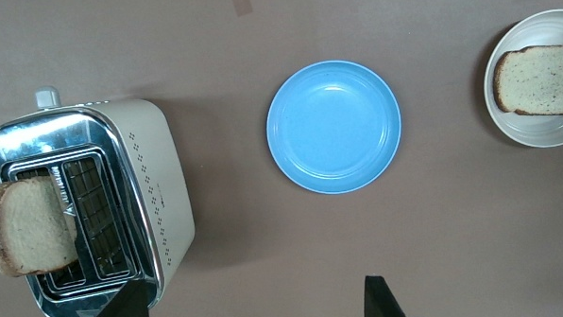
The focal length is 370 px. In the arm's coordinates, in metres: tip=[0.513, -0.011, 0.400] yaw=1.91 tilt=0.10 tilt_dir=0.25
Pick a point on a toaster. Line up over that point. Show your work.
Toaster: at (107, 151)
Going straight down, the gripper lands at: (277, 137)
Gap right in the image: about -0.177 m
Gap up in the image: about 0.017 m, ignoring height (the point only appears below the landing spot because of the viewpoint)
Image right, in the arm's axes = (cos(yaw), sin(yaw)) = (cos(1.91), sin(1.91)) = (-0.333, 0.943)
Image up, in the arm's axes = (-sin(yaw), cos(yaw)) = (-0.943, -0.333)
Move = gap right * image right + gap up * image up = -0.177 * (-0.333, 0.943) + 0.017 * (-0.943, -0.333) = (0.043, -0.173) m
Goal = tip + move = (0.513, -0.011) + (0.043, -0.173) = (0.556, -0.184) m
Length of the move = sqrt(0.043^2 + (-0.173)^2) = 0.178 m
Lined up already (within 0.02 m)? 0.178 >= 0.02, so no
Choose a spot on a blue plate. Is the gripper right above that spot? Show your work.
Blue plate: at (333, 115)
Going straight down, the gripper lands at: (277, 137)
Gap right in the image: about 0.086 m
Gap up in the image: about 0.030 m
Image right, in the arm's axes = (cos(yaw), sin(yaw)) = (cos(1.91), sin(1.91)) = (-0.333, 0.943)
Image up, in the arm's axes = (-sin(yaw), cos(yaw)) = (-0.943, -0.333)
Move = gap right * image right + gap up * image up = 0.086 * (-0.333, 0.943) + 0.030 * (-0.943, -0.333) = (-0.057, 0.071) m
Goal = tip + move = (0.513, -0.011) + (-0.057, 0.071) = (0.456, 0.060) m
Length of the move = sqrt((-0.057)^2 + 0.071^2) = 0.091 m
Lined up (within 0.02 m)? 0.091 >= 0.02, so no
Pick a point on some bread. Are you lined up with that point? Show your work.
Bread: at (27, 234)
Going straight down, the gripper lands at: (277, 137)
Gap right in the image: about -0.252 m
Gap up in the image: about -0.060 m
Image right, in the arm's axes = (cos(yaw), sin(yaw)) = (cos(1.91), sin(1.91)) = (-0.333, 0.943)
Image up, in the arm's axes = (-sin(yaw), cos(yaw)) = (-0.943, -0.333)
Move = gap right * image right + gap up * image up = -0.252 * (-0.333, 0.943) + (-0.060) * (-0.943, -0.333) = (0.140, -0.218) m
Goal = tip + move = (0.513, -0.011) + (0.140, -0.218) = (0.653, -0.229) m
Length of the move = sqrt(0.140^2 + (-0.218)^2) = 0.259 m
Lined up (within 0.02 m)? 0.259 >= 0.02, so no
